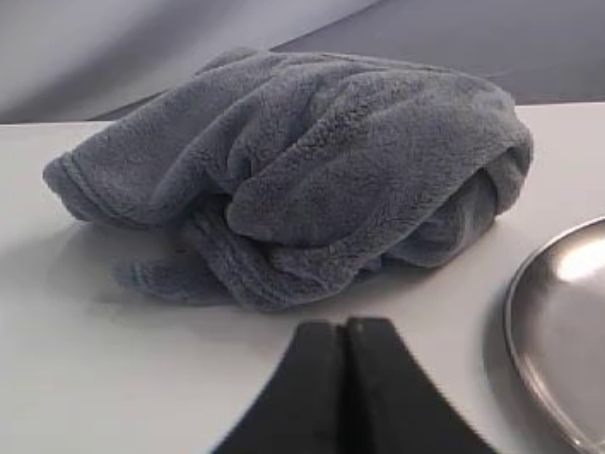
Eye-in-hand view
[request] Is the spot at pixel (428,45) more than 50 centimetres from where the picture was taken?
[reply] yes
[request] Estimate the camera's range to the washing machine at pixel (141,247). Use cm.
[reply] can't see any washing machine
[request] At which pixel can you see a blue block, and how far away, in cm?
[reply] no blue block visible
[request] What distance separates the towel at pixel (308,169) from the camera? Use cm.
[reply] 41.6 centimetres
